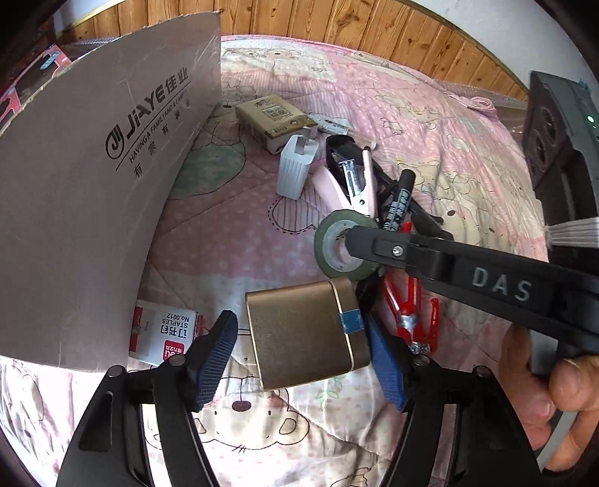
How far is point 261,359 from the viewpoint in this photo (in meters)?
0.09

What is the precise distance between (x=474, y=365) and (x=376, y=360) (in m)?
0.14

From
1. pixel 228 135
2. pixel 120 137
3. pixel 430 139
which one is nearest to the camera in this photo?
pixel 120 137

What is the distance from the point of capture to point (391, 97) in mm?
320

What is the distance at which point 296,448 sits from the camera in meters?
0.10

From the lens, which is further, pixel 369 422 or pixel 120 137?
pixel 369 422

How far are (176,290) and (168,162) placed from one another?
0.09 metres

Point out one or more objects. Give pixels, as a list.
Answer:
- grey cardboard box wall [94,210]

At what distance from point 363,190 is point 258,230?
8.3cm

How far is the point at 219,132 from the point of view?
20.6cm

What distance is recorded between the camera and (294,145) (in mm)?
154

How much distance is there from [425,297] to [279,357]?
0.13 m

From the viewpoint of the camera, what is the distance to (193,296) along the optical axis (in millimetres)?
137

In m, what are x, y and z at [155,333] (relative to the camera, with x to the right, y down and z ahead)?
(-0.085, 0.047, 0.111)

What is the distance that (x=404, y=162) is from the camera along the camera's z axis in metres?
0.23

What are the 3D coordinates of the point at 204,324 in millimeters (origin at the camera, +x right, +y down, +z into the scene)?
(-59, 44, 131)

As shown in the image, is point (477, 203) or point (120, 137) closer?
point (120, 137)

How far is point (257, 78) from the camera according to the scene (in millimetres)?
274
